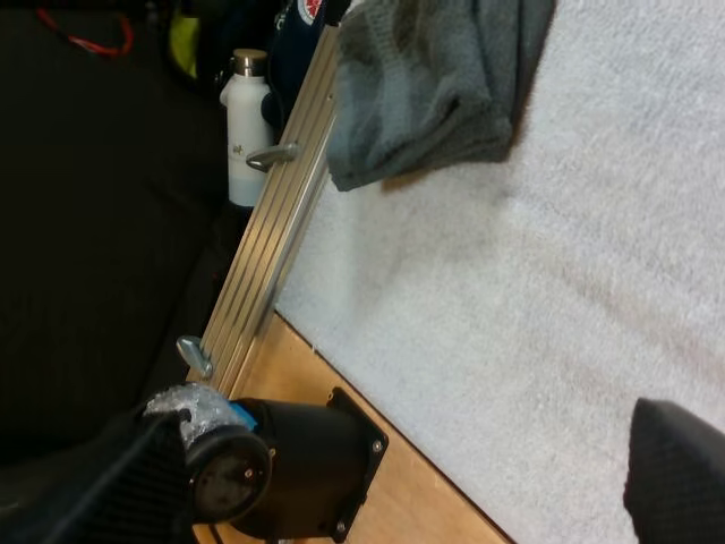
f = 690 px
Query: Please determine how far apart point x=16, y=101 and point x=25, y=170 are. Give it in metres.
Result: 0.108 m
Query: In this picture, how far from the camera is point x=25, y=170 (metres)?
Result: 1.118 m
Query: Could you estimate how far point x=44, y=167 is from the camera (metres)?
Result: 1.133 m
